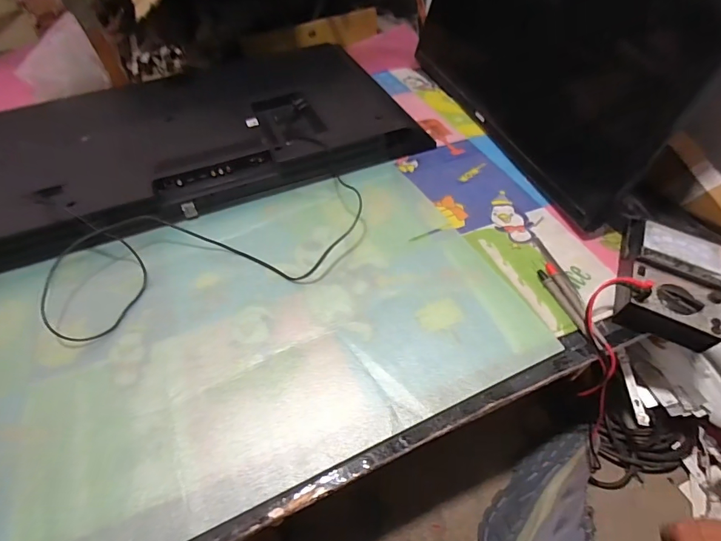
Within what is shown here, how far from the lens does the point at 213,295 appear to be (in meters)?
0.606

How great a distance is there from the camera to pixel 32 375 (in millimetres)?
551

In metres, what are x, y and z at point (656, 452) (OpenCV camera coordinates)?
(0.482, 0.298, 0.725)

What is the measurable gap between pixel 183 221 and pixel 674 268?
28.61 inches

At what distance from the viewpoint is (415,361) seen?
54.1cm

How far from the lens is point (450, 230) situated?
26.85 inches

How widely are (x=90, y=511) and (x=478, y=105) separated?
93.3 cm

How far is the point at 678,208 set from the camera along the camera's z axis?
0.723m

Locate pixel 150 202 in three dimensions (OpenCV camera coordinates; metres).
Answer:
(-0.345, -0.112, 0.662)

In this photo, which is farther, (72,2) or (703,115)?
(72,2)

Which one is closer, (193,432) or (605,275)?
(193,432)

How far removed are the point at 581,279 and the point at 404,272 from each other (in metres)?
0.248

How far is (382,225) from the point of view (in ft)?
2.265

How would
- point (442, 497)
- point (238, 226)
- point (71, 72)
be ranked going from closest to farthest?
1. point (238, 226)
2. point (442, 497)
3. point (71, 72)

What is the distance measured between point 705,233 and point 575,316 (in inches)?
11.97

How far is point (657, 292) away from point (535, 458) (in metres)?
0.330

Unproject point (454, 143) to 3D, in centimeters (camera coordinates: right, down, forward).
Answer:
(18.3, -25.0, 84.0)

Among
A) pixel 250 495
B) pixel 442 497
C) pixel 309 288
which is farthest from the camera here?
pixel 442 497

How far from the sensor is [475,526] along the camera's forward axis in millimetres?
682

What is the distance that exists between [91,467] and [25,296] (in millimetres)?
347

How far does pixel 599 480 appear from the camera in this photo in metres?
0.731

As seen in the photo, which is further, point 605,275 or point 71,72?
point 71,72

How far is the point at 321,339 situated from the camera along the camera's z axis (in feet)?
1.859
